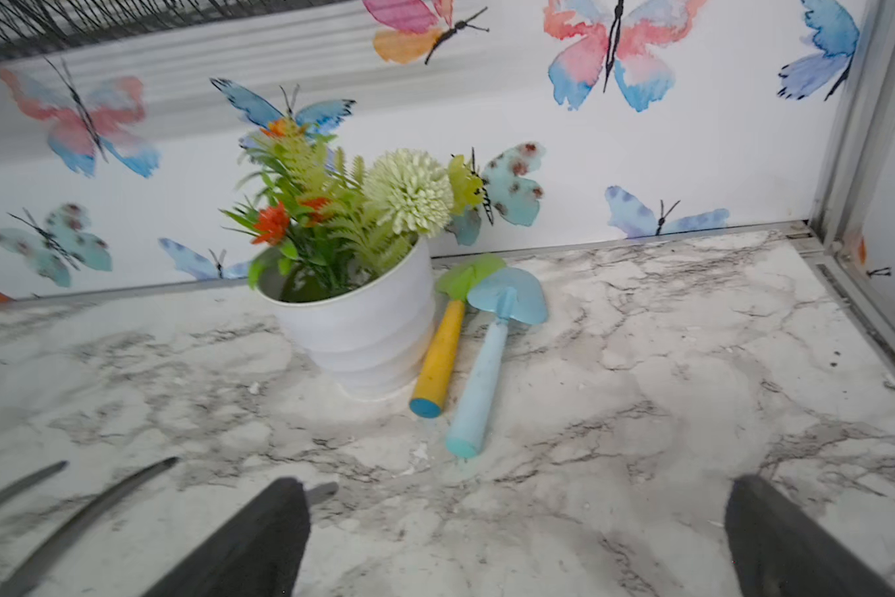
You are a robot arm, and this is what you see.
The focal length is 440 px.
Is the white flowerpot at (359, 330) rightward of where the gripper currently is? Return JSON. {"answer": false}
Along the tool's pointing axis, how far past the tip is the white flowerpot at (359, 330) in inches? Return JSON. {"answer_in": 7.3}
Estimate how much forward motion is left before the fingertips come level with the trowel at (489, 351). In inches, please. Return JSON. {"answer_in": 8.5}
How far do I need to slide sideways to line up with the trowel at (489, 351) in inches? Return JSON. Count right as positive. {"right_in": -0.7}
